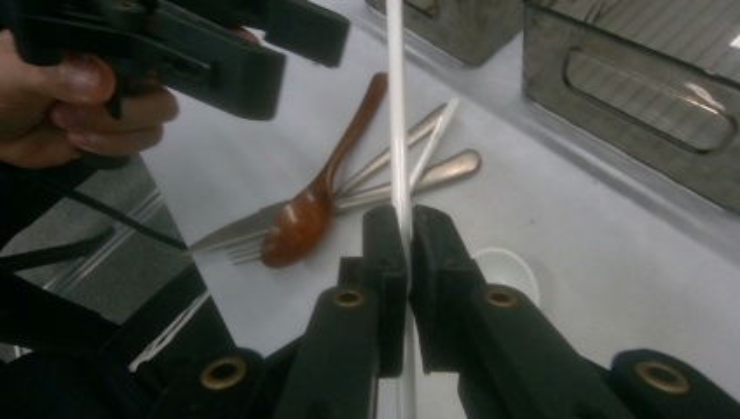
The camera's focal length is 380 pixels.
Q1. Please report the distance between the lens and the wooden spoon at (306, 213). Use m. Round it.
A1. 0.25 m

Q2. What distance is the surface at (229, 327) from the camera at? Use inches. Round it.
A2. 10 in

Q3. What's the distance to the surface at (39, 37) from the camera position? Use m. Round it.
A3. 0.11 m

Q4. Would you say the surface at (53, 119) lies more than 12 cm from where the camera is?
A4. Yep

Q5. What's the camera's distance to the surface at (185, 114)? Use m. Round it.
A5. 0.38 m

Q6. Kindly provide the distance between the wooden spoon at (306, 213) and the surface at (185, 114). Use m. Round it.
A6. 0.21 m

